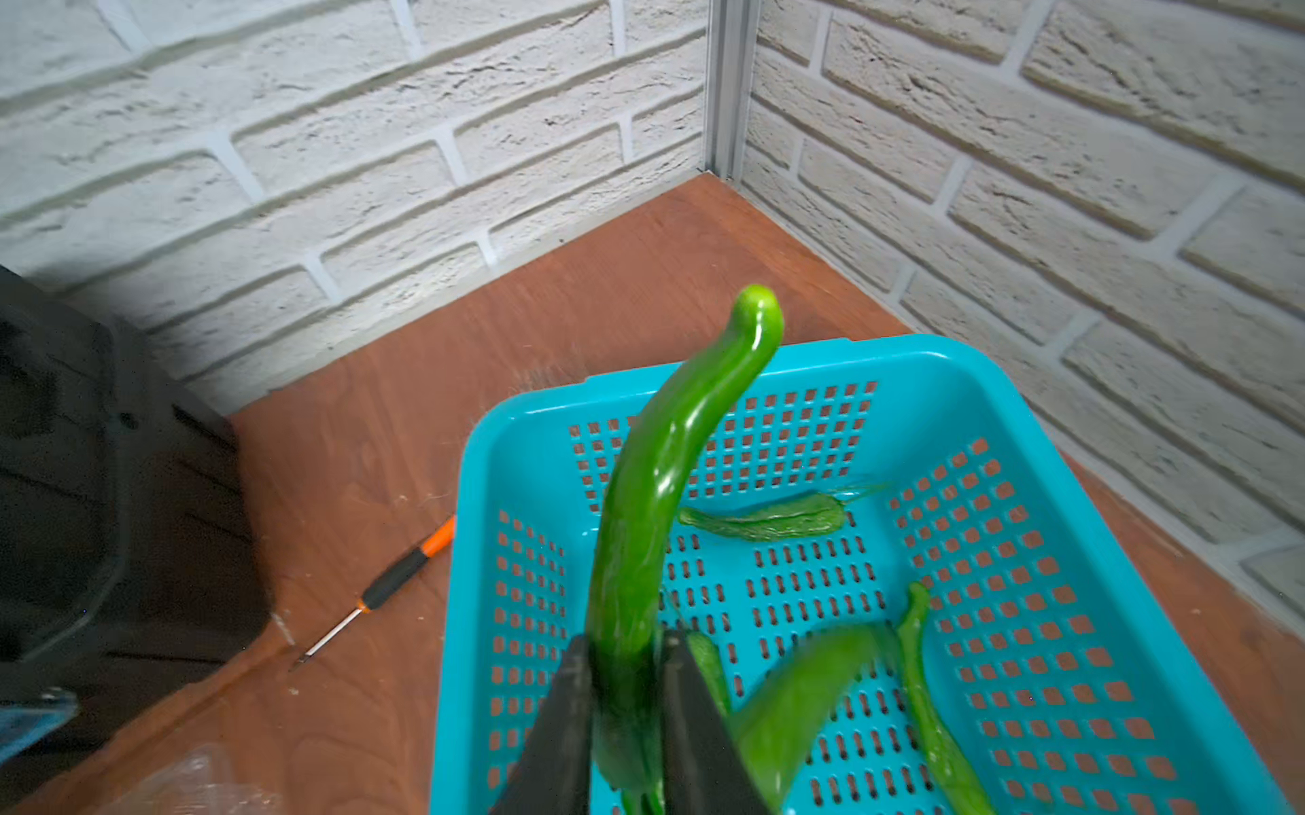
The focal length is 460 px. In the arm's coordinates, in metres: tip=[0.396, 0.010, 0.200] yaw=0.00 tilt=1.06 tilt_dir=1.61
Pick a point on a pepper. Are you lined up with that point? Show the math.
Pepper: pixel (953, 773)
Where the gripper would land if lowered vertically: (640, 664)
Error right in the picture ≈ 0.141 m
Error up in the picture ≈ -0.025 m
Picture right, in the arm's axes = (cos(yaw), sin(yaw)) = (cos(0.00), sin(0.00)) = (1.000, 0.000)
Picture up, in the arm's axes = (-sin(yaw), cos(yaw)) = (0.000, 1.000)
Move = error right × picture right + error up × picture up = 0.141 × (1.000, 0.000) + (-0.025) × (0.000, 1.000) = (0.141, -0.025) m
New position = tip + move = (0.396, 0.010) + (0.141, -0.025) = (0.537, -0.015) m
Distance to move = √(0.141² + (-0.025)²) = 0.143 m
Lined up (within 0.02 m)? 0.143 ≥ 0.02, so no
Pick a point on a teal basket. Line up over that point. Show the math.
Teal basket: pixel (1081, 705)
Where the gripper would land if lowered vertically: (640, 664)
Error right in the picture ≈ 0.174 m
Error up in the picture ≈ -0.001 m
Picture right, in the arm's axes = (cos(yaw), sin(yaw)) = (cos(0.00), sin(0.00)) = (1.000, 0.000)
Picture up, in the arm's axes = (-sin(yaw), cos(yaw)) = (0.000, 1.000)
Move = error right × picture right + error up × picture up = 0.174 × (1.000, 0.000) + (-0.001) × (0.000, 1.000) = (0.174, -0.001) m
New position = tip + move = (0.396, 0.010) + (0.174, -0.001) = (0.570, 0.009) m
Distance to move = √(0.174² + (-0.001)²) = 0.174 m
Already lined up (within 0.02 m)? 0.174 ≥ 0.02, so no
